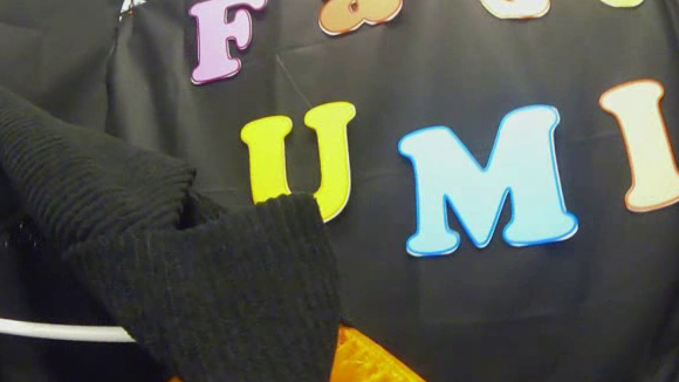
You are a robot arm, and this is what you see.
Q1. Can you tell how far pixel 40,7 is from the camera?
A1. 0.834 meters

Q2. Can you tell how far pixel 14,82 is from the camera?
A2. 0.806 meters

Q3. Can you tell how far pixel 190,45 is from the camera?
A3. 1.163 meters

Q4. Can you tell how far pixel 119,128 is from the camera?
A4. 1.216 meters

